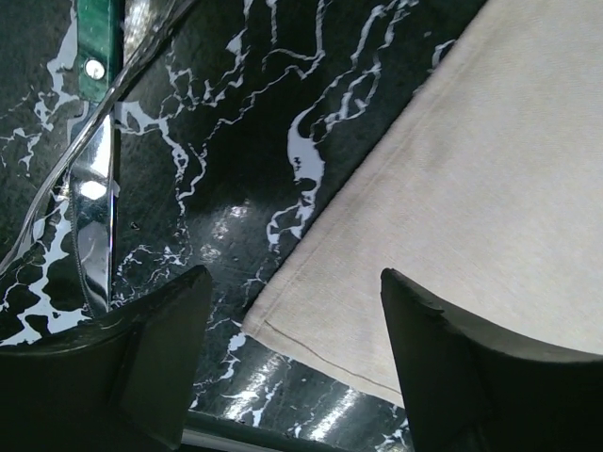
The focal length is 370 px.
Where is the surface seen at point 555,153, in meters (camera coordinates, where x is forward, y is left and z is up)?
(0.194, -0.135, 0.040)

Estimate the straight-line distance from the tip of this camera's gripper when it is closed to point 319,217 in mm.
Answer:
46

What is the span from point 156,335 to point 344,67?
0.417ft

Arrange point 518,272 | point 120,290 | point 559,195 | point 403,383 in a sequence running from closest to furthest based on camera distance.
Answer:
1. point 403,383
2. point 120,290
3. point 559,195
4. point 518,272

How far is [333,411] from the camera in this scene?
0.259 m

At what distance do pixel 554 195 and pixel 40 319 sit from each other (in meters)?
0.285

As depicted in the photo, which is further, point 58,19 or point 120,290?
point 120,290

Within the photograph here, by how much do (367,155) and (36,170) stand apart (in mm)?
145

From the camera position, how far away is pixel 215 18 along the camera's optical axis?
13.9cm

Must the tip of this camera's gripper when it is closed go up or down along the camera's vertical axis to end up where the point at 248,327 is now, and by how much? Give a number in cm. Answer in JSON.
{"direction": "down", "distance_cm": 3.6}

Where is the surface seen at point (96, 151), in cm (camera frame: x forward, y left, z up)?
(15.2, 8.6, 3.3)

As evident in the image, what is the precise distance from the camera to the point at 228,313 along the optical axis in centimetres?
20.3

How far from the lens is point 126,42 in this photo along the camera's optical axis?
13.7 cm

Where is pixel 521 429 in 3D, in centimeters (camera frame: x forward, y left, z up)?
(6.1, -3.7, -3.4)

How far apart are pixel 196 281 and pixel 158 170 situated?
0.205 ft

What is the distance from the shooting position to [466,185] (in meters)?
0.193

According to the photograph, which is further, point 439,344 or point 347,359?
point 347,359

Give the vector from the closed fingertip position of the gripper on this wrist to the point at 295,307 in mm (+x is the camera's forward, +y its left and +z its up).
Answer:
(60, 2, -25)

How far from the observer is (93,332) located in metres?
0.078

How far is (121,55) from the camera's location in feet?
0.448

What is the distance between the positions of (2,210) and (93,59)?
0.080 m

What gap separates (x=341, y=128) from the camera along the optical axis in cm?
16.7

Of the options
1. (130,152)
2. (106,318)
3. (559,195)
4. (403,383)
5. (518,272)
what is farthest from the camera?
(518,272)

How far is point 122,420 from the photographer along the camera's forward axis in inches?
2.97

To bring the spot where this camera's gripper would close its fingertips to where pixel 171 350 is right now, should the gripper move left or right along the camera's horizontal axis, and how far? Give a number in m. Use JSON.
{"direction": "left", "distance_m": 0.035}

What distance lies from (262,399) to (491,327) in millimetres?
189

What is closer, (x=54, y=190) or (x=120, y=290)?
(x=54, y=190)
